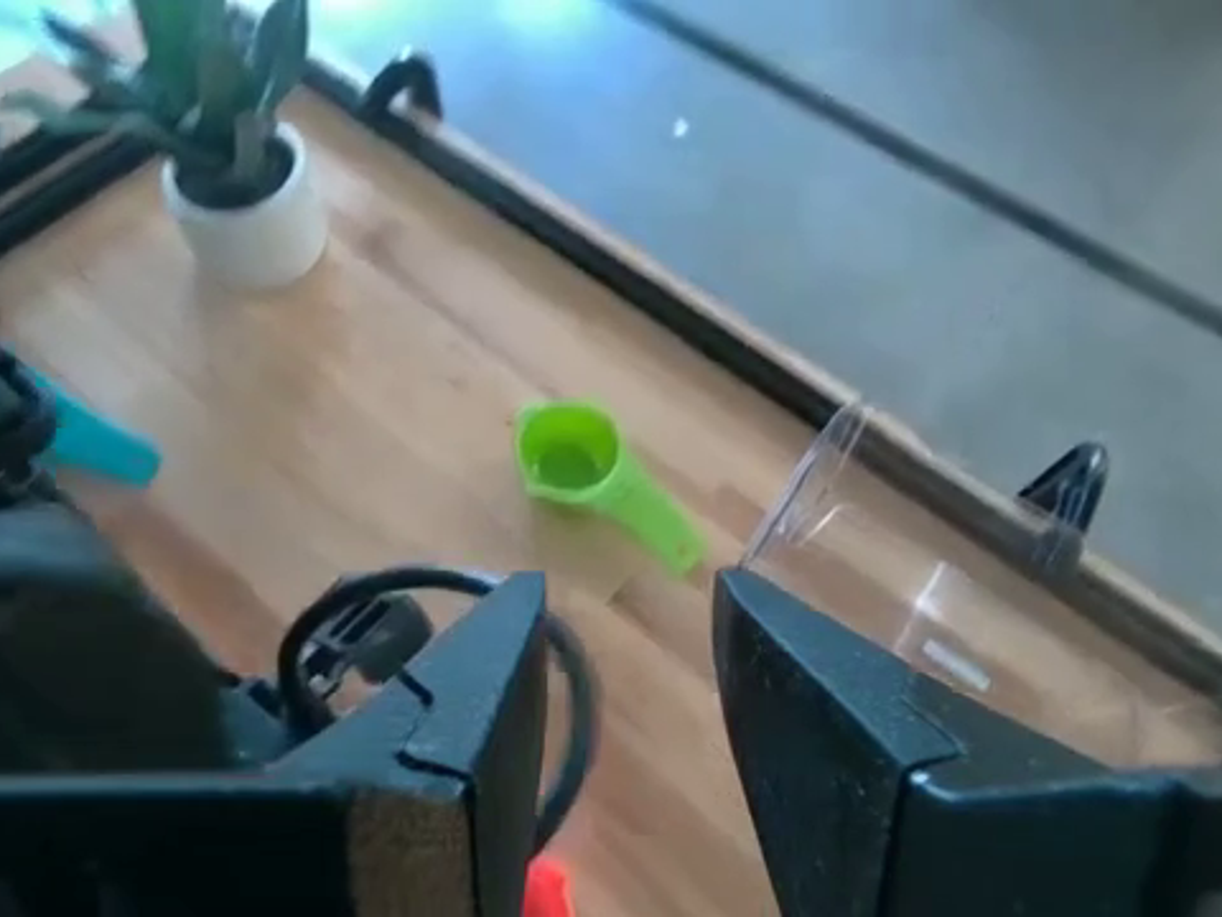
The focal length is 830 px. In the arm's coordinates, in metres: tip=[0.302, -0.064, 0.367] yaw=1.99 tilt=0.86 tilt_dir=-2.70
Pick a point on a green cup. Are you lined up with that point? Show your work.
Green cup: pixel (576, 459)
Spot straight below the gripper: (601, 835)
Gap right in the image ~ -0.011 m
Gap up in the image ~ 0.223 m
Image right, in the arm's axes = (cos(yaw), sin(yaw)) = (cos(1.99), sin(1.99)) = (-0.407, 0.913)
Image up, in the arm's axes = (-sin(yaw), cos(yaw)) = (-0.913, -0.407)
Move = gap right * image right + gap up * image up = -0.011 * (-0.407, 0.913) + 0.223 * (-0.913, -0.407) = (-0.199, -0.101) m
New position = tip + move = (0.302, -0.064) + (-0.199, -0.101) = (0.103, -0.165) m
Length of the move = sqrt((-0.199)**2 + (-0.101)**2) = 0.223 m
Lined up (within 0.02 m)? 0.223 >= 0.02, so no
